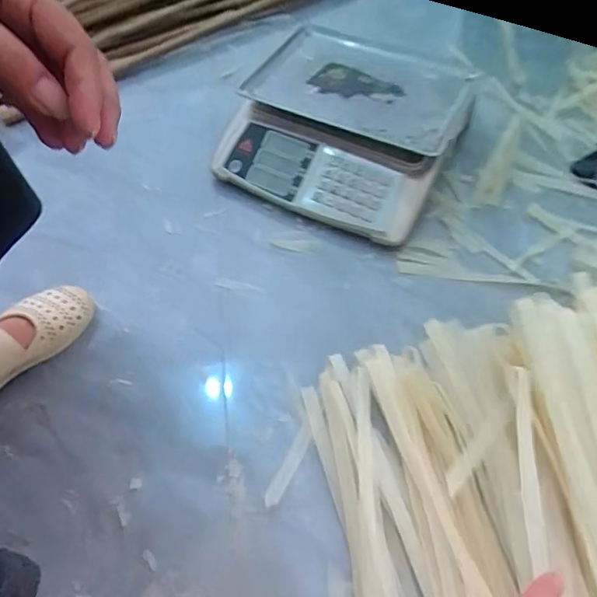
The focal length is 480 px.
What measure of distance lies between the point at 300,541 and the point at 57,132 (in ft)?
1.450

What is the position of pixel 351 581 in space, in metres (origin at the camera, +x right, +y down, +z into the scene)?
(0.054, 0.286, 0.483)

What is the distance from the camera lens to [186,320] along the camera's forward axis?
660mm

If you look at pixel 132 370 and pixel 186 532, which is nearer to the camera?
pixel 186 532

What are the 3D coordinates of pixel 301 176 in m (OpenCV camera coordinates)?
(0.004, -0.194, 0.758)

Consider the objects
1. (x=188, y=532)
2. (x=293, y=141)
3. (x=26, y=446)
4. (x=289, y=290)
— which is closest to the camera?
(x=188, y=532)

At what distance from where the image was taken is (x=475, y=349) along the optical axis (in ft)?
1.808

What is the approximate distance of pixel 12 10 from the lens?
0.759ft

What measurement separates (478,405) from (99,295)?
0.521 m

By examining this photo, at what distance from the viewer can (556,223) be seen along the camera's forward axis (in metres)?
0.730

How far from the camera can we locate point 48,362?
62.1 cm

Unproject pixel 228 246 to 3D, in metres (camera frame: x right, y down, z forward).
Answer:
(-0.106, -0.080, 0.727)

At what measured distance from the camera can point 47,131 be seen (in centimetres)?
26.3

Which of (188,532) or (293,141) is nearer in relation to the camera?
(188,532)

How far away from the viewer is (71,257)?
72.3 cm

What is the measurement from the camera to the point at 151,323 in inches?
25.91

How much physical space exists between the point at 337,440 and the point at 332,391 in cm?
5.8

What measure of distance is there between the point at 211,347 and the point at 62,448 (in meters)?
0.208

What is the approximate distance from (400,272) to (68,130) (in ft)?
1.718

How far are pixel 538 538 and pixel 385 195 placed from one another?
0.465 m

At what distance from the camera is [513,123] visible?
905 millimetres

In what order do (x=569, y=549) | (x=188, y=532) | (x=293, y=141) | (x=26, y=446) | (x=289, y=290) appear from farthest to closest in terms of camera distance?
(x=293, y=141) → (x=289, y=290) → (x=26, y=446) → (x=188, y=532) → (x=569, y=549)

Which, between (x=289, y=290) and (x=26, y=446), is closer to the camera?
(x=26, y=446)
